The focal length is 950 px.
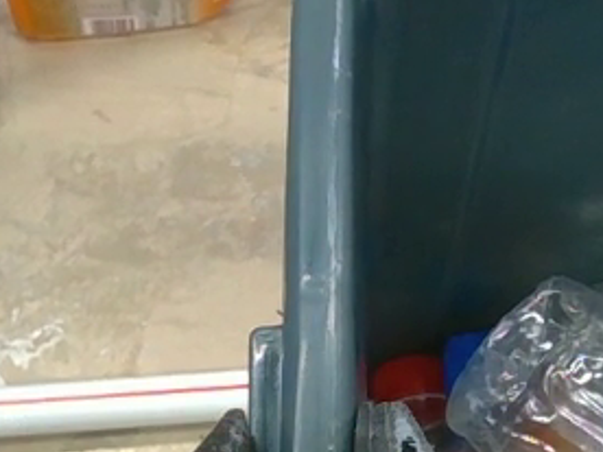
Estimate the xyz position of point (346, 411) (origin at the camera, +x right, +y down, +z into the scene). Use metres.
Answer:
(0.007, 0.027, 0.135)

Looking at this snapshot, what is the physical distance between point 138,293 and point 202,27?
0.20m

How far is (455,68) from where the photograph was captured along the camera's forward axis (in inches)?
8.82

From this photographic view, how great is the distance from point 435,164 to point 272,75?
0.38 m

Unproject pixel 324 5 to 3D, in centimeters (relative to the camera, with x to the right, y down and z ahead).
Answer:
(0.5, -4.1, 17.8)

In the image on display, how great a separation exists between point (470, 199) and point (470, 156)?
2.0cm

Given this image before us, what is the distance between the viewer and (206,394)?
1.569ft

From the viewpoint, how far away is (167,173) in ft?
1.89

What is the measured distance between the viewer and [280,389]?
14.2 cm

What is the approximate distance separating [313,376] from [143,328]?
396 millimetres

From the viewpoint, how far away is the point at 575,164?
25.6cm

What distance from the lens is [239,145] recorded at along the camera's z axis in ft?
1.92

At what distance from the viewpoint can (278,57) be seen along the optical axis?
0.62 meters

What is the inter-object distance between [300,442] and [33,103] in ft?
1.65

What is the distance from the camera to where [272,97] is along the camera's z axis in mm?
606

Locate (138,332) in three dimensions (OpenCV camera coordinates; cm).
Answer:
(-8.8, 5.9, 52.0)

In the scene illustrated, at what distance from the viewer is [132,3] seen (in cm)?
60.0
